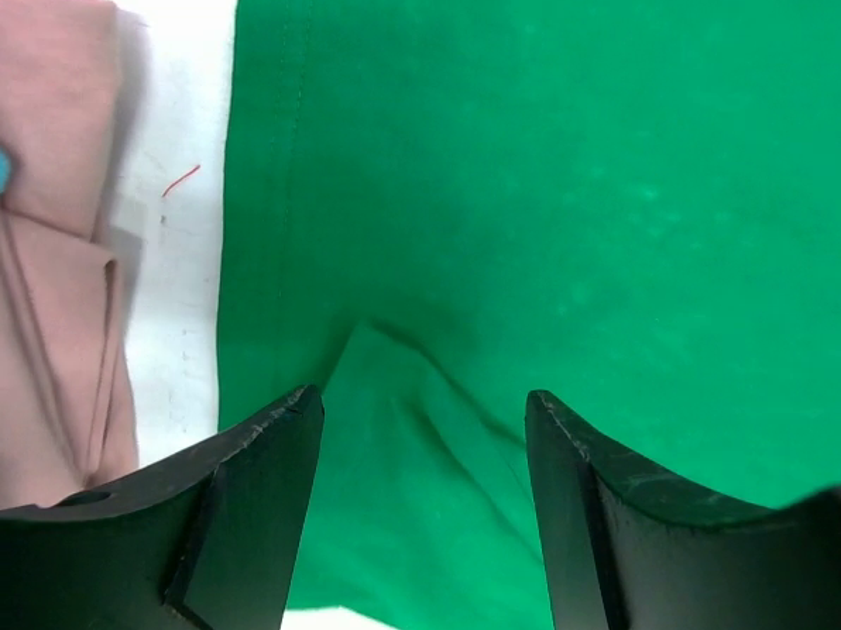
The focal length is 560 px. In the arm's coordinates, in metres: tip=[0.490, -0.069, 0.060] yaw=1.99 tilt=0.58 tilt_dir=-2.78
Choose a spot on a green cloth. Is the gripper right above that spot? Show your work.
Green cloth: pixel (625, 206)
Where the gripper would land: (421, 355)
Offset right in the image ≈ 0.063 m
Offset up in the image ≈ 0.048 m
Image right, in the arm's axes = (cos(yaw), sin(yaw)) = (cos(1.99), sin(1.99)) = (-0.407, 0.913)
Image up, in the arm's axes = (-sin(yaw), cos(yaw)) = (-0.913, -0.407)
Move = offset right × image right + offset up × image up = 0.063 × (-0.407, 0.913) + 0.048 × (-0.913, -0.407) = (-0.069, 0.038) m
New position = tip + move = (0.490, -0.069) + (-0.069, 0.038) = (0.421, -0.031) m
Length of the move = √((-0.069)² + 0.038²) = 0.079 m
Lined up (within 0.02 m)? 0.079 ≥ 0.02, so no
